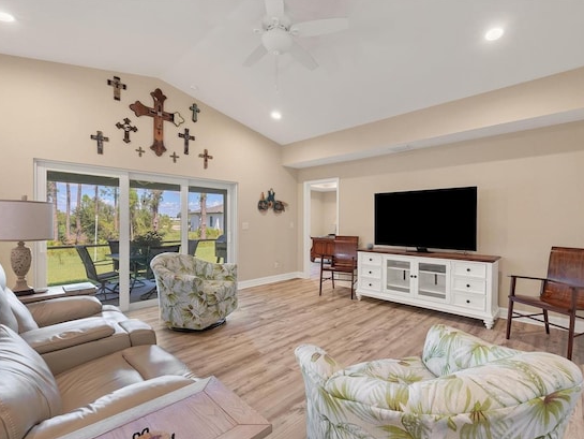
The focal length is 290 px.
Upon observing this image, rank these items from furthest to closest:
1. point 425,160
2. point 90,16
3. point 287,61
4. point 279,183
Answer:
point 279,183, point 425,160, point 287,61, point 90,16

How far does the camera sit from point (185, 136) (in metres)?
4.70

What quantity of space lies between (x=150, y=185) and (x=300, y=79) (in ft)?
8.88

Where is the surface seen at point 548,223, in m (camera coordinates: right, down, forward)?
(3.09, 0.05, 3.23)

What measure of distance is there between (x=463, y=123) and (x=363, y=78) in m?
1.38

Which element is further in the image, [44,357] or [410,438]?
[44,357]

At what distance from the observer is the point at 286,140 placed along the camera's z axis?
568 centimetres

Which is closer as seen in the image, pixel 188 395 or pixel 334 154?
pixel 188 395

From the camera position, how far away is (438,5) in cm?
240

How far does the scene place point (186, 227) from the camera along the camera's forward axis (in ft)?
15.8

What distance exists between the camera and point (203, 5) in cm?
277

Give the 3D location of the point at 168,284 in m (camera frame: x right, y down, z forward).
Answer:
(-1.35, 0.73, 3.26)

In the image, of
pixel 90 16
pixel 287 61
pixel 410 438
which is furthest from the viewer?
pixel 287 61

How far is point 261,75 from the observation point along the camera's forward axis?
12.4 ft

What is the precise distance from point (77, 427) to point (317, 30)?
2906mm

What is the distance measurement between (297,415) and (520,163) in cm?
382

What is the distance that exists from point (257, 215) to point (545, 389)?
5.16 m

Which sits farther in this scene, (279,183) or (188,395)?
(279,183)

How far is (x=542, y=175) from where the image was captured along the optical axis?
10.7ft

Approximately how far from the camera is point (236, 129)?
530 cm

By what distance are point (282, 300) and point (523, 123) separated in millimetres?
3984

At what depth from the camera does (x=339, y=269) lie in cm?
476

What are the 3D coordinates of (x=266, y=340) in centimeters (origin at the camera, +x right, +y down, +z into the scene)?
(-26, 129, 304)
